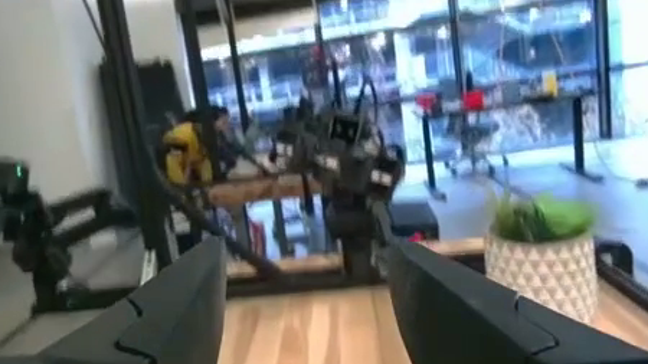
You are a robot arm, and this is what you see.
Depth-wise, pixel (337,222) or pixel (288,143): which comes first?
pixel (288,143)

Find the distance between pixel (594,308) and the camera.
64.4 centimeters

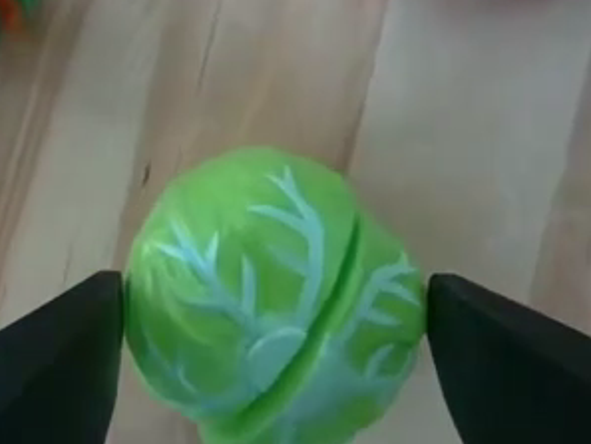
Depth-wise, pixel (207,84) or pixel (76,423): which comes first?
pixel (76,423)

Find the distance between pixel (404,102) and the camera.
16.5 centimeters

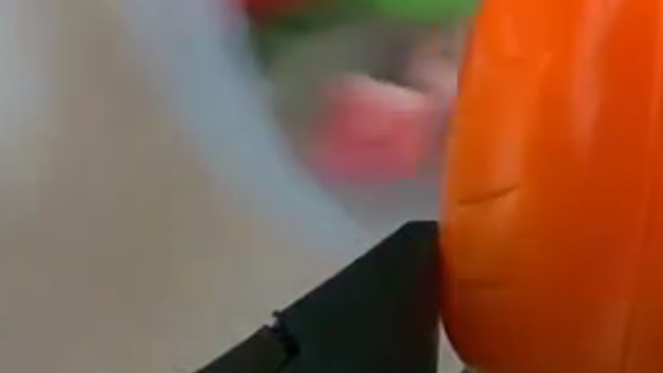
Depth-wise, pixel (44,92) or pixel (603,11): which comes first?
pixel (603,11)

Find the distance between the orange toy carrot at pixel (593,107) and the camera.
8.1 centimeters

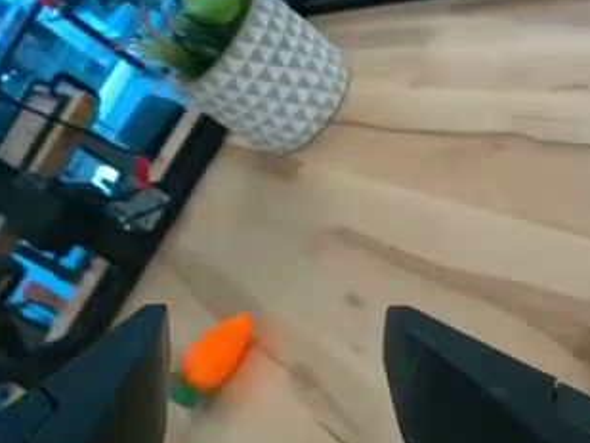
Depth-wise, pixel (113,363) or the orange carrot at pixel (214,352): which comes first?
pixel (113,363)

Find the distance between pixel (495,8) and the camera.
51.3 centimeters

